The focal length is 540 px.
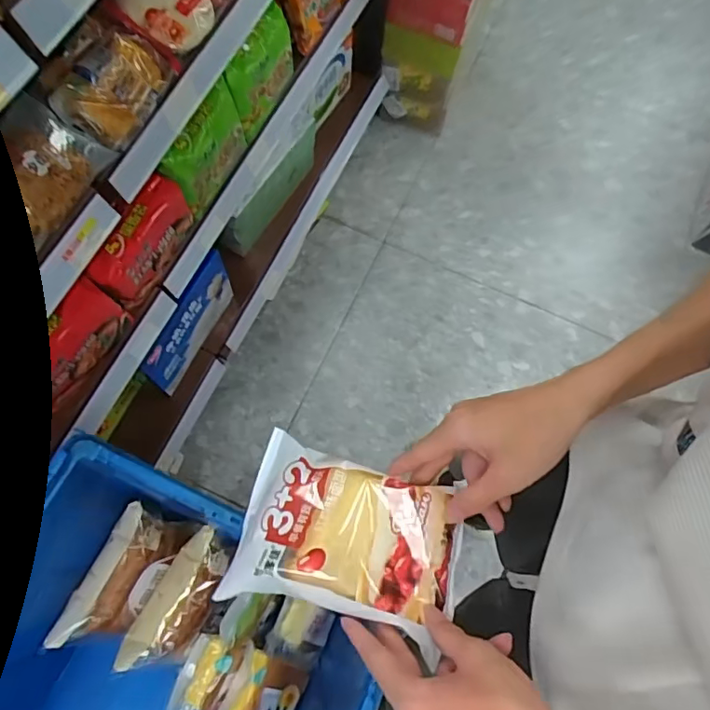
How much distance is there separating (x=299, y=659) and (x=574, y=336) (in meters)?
1.042

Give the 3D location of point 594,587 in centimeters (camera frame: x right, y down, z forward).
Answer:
(16.7, 16.1, 37.7)

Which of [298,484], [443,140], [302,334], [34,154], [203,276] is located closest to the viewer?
[298,484]

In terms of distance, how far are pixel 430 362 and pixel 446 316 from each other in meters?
0.140

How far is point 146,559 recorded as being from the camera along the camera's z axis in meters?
0.697

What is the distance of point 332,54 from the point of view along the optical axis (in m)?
1.242

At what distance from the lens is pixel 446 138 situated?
61.49 inches

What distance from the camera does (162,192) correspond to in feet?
2.750

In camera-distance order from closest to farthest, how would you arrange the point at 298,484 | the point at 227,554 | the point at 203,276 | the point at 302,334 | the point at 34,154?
1. the point at 298,484
2. the point at 34,154
3. the point at 227,554
4. the point at 203,276
5. the point at 302,334

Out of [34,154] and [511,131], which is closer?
[34,154]

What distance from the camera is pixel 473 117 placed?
1584 mm

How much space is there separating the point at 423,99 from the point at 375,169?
0.231 meters

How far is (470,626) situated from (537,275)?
115.0 cm

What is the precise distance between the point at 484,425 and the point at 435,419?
3.052ft

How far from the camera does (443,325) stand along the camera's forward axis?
4.624 feet

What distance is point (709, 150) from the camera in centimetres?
158.2

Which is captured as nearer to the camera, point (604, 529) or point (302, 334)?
point (604, 529)

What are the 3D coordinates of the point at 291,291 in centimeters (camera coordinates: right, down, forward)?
(-16.6, -16.6, 141.2)

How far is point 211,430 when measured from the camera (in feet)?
4.197

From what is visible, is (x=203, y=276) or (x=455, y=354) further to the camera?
(x=455, y=354)

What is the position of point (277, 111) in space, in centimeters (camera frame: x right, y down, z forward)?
(-14.9, -46.6, 104.0)

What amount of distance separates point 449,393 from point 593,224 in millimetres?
691

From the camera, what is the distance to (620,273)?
1.499 meters
